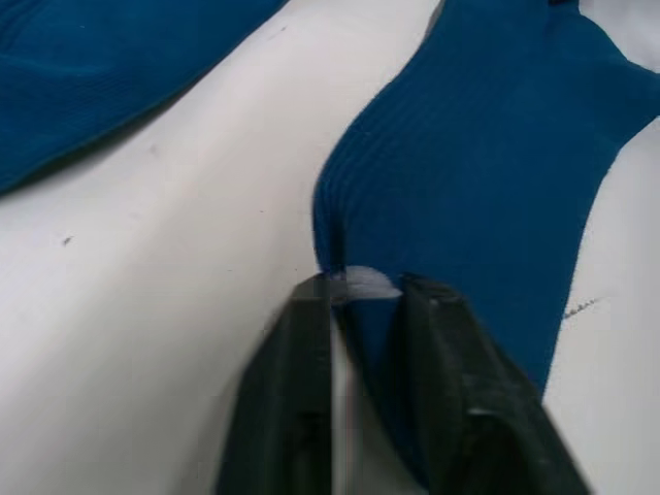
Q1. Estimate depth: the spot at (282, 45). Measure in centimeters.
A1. 14.3 cm

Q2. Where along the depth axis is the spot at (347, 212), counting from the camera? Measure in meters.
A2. 0.099 m

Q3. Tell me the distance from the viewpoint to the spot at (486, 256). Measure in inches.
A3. 4.5 in

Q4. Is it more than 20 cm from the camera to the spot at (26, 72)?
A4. no

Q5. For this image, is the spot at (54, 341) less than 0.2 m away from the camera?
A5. yes

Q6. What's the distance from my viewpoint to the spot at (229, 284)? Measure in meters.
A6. 0.098 m

